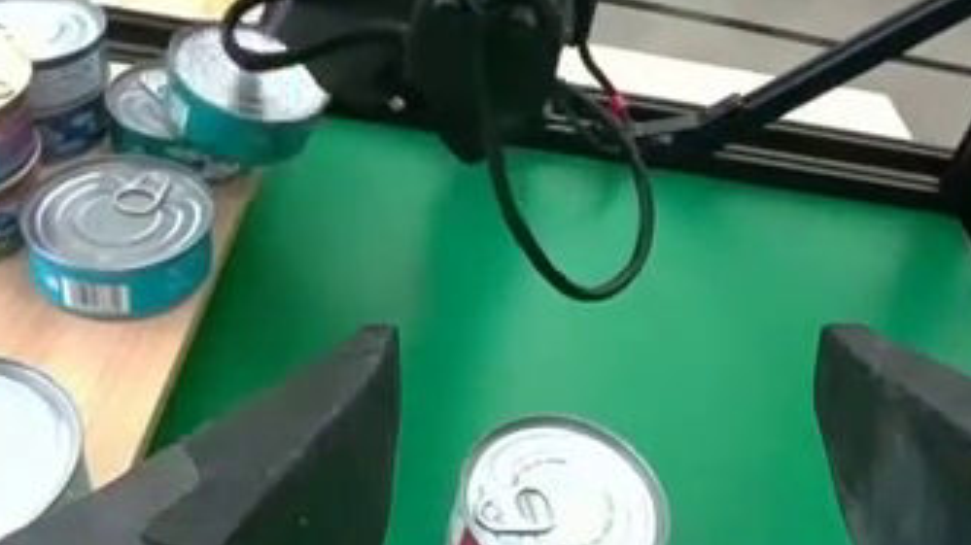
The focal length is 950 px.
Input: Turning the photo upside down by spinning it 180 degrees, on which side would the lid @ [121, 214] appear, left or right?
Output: Right
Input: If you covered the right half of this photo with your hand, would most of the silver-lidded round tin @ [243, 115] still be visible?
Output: Yes
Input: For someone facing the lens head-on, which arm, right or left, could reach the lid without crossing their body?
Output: Right
